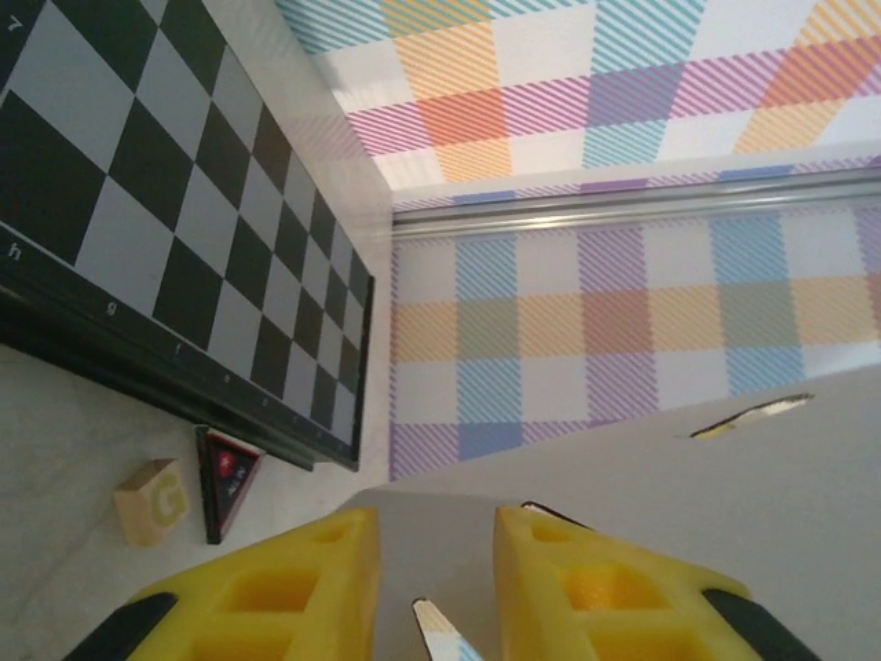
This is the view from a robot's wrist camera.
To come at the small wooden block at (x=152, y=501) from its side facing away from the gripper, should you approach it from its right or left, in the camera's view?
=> left
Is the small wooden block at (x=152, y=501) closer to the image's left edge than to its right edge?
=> yes
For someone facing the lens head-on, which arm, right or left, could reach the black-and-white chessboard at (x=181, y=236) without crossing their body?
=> right
